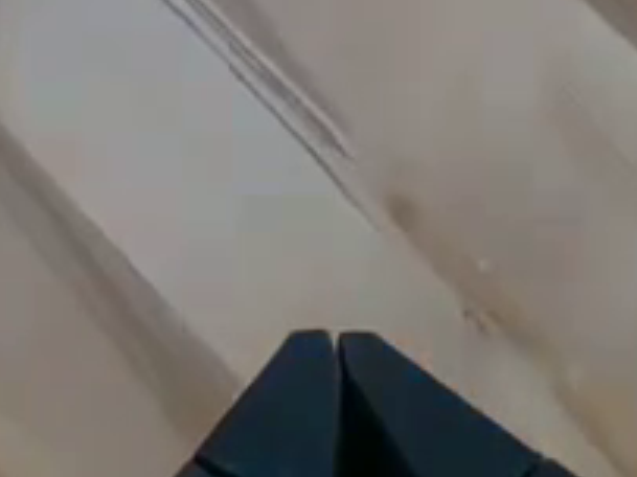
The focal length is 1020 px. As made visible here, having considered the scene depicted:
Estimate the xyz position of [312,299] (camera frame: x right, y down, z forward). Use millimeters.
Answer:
(-1, 10, 177)

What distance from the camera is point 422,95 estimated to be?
17.6 centimetres

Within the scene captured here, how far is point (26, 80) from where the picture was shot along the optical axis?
0.608ft

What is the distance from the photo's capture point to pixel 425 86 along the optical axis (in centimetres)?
17.6

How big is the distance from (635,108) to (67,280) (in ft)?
0.34

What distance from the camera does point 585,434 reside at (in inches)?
6.72

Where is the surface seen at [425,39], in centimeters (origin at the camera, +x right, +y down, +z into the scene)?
(1.8, -3.4, 17.6)

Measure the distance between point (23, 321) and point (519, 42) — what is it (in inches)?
3.98

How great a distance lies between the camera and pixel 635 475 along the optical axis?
0.17 meters

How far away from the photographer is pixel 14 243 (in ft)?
0.61

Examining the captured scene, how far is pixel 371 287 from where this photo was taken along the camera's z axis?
176mm

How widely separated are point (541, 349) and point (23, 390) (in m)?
0.09

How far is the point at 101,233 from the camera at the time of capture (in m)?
0.18

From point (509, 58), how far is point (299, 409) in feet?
0.35

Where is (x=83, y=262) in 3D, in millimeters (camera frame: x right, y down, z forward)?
(-43, 4, 183)

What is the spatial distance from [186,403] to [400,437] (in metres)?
0.10

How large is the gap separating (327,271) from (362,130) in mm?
25

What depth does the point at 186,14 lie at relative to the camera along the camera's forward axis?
0.18 metres
